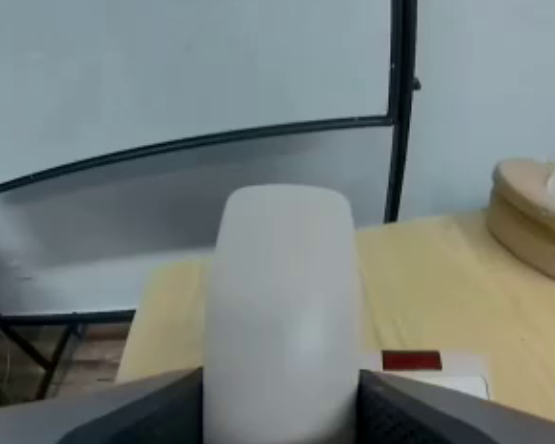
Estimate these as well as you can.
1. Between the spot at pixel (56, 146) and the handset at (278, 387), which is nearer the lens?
The handset at (278, 387)
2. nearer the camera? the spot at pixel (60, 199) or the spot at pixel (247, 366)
The spot at pixel (247, 366)
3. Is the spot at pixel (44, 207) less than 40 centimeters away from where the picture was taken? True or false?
False
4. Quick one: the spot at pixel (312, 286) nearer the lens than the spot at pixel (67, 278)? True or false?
True
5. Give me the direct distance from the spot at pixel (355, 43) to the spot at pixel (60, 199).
93.2 centimeters
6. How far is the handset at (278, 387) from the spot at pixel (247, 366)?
1.1 centimeters
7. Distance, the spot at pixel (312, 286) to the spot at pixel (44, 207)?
107.6 centimeters
